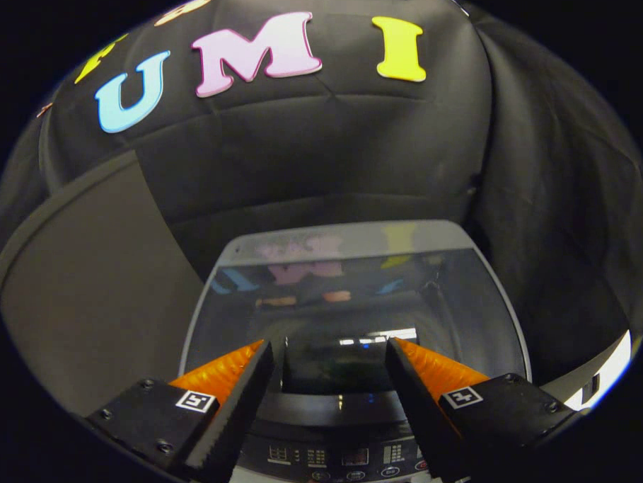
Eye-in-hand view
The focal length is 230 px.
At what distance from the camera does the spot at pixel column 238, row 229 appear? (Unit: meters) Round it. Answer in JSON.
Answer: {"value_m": 0.71}
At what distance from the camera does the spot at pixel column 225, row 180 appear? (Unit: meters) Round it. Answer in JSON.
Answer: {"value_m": 0.61}
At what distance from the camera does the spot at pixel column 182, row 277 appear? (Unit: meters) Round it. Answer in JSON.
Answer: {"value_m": 0.29}
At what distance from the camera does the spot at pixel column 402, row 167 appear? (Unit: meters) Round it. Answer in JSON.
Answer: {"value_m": 0.62}
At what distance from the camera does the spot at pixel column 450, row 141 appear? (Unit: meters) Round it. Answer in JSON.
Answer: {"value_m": 0.57}
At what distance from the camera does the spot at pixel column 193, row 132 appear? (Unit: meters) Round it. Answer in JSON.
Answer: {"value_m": 0.51}
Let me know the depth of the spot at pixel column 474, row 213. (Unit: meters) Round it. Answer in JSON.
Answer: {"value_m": 0.69}
